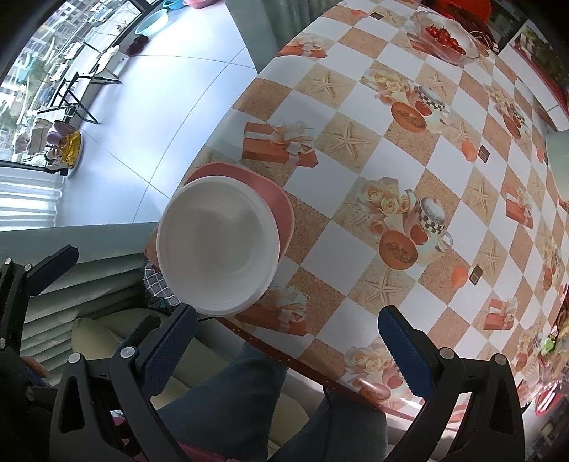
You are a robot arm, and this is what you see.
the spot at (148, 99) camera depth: 871 millimetres
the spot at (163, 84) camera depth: 853 millimetres
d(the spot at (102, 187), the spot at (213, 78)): 896 millimetres
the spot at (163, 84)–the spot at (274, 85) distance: 1159 millimetres
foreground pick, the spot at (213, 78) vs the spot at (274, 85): the spot at (274, 85)
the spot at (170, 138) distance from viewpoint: 856 millimetres
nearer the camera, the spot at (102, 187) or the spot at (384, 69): the spot at (384, 69)
